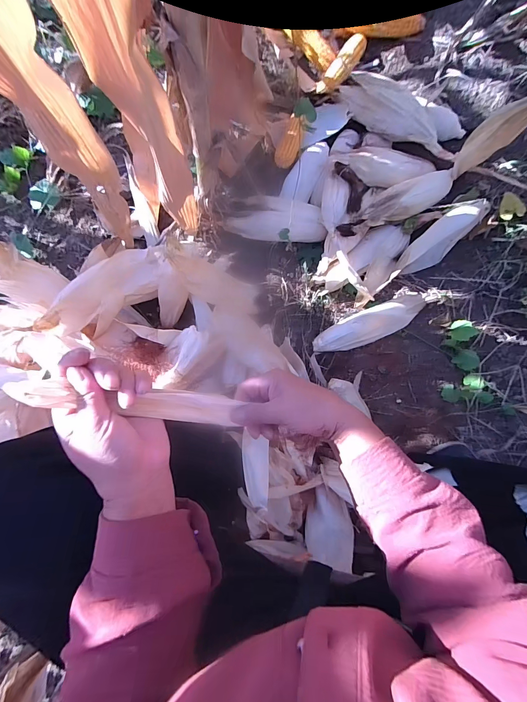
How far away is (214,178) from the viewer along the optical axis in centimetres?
56.1

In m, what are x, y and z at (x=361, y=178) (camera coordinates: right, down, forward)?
(0.209, -0.366, 0.671)

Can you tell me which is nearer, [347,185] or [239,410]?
[239,410]

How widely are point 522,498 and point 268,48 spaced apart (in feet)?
3.330

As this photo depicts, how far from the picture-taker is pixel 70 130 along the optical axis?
0.372 metres

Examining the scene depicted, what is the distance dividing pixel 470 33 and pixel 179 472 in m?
1.257

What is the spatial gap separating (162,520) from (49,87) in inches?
18.05

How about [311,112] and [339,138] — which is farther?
[339,138]

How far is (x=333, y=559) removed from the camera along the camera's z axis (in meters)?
0.571

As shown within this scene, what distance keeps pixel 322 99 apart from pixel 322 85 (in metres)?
0.028

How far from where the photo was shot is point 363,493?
31.8cm

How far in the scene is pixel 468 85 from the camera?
0.712m

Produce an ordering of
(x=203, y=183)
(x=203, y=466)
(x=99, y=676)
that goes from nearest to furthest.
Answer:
(x=99, y=676) → (x=203, y=183) → (x=203, y=466)

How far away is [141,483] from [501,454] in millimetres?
634

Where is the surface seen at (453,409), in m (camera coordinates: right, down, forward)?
(0.386, 0.118, 0.641)

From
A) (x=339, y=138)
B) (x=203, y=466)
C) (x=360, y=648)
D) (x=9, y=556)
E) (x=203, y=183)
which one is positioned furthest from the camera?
(x=203, y=466)

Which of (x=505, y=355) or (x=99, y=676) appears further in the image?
(x=505, y=355)

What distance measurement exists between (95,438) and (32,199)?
2.344ft

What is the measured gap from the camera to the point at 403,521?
0.960 feet

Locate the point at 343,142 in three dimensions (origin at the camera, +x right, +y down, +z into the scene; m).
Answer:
(0.181, -0.476, 0.720)

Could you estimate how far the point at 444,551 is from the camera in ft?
0.906

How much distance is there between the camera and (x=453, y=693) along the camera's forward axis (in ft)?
0.647

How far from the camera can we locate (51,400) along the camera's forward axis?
248 mm
